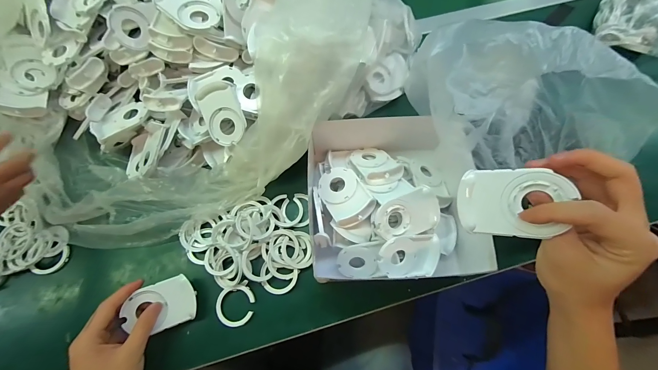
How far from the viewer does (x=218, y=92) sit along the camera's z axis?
14.82 inches

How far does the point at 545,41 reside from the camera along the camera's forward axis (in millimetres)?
287

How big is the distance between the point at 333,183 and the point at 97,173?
37.9cm

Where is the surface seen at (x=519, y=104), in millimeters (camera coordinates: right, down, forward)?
(277, -117, 407)

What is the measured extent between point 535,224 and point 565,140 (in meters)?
0.195

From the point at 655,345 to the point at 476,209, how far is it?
5.200 feet

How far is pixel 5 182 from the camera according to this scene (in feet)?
1.063

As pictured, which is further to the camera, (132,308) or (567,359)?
(132,308)

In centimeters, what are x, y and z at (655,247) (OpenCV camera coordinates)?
(22.3, 4.2, 19.1)

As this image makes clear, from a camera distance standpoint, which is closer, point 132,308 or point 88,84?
point 132,308

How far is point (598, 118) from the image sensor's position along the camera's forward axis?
12.69 inches

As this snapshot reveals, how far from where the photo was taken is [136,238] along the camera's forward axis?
401 millimetres

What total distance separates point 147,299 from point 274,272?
159 millimetres

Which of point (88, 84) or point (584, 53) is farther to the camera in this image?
point (88, 84)

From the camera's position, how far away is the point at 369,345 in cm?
52.9

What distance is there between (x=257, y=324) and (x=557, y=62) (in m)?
0.455

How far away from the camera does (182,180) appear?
1.342 feet

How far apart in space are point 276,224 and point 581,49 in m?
0.398

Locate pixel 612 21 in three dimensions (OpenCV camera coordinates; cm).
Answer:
(53.8, -31.1, 53.0)

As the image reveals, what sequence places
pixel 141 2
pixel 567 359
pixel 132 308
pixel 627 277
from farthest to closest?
1. pixel 141 2
2. pixel 132 308
3. pixel 567 359
4. pixel 627 277

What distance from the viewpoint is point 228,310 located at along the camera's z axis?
0.365 metres

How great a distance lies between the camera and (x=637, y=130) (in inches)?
11.73

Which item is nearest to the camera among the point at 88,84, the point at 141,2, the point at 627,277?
the point at 627,277
